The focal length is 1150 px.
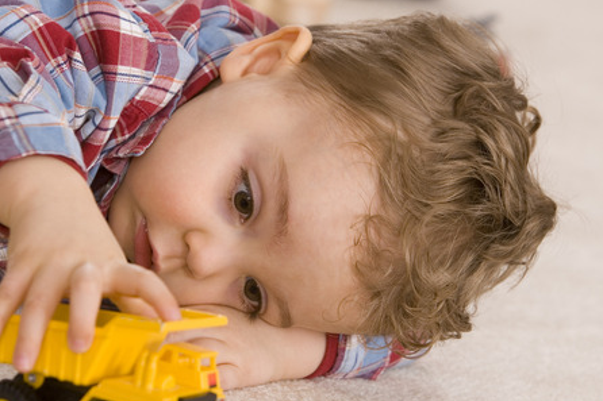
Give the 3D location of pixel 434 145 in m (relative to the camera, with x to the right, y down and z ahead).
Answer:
(0.09, -0.04, 0.81)

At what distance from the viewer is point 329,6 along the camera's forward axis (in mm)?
1942

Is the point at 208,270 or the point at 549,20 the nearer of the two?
the point at 208,270

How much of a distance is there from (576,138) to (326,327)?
1030 mm

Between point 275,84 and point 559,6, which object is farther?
point 559,6

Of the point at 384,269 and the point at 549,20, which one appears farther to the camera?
the point at 549,20

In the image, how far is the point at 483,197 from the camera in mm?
828

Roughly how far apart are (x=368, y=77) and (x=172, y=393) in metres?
0.33

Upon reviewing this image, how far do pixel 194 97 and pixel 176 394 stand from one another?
0.34m

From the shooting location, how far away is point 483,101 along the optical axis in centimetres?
86

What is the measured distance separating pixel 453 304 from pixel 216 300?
173 millimetres

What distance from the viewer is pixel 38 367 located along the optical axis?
604 mm

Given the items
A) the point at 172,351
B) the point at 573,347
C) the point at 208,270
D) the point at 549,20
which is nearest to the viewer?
the point at 172,351

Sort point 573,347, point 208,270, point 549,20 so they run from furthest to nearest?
point 549,20
point 573,347
point 208,270

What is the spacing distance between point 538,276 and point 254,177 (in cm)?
51

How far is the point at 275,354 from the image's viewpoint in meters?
0.83

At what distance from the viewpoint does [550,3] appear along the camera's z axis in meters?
2.64

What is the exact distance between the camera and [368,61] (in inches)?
34.0

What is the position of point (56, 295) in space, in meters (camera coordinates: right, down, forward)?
(-0.13, 0.05, 0.60)

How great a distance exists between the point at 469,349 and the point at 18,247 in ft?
1.60

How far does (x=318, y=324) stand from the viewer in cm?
81

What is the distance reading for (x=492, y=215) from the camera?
0.83 meters

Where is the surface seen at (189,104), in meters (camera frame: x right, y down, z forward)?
(-0.08, -0.07, 0.84)
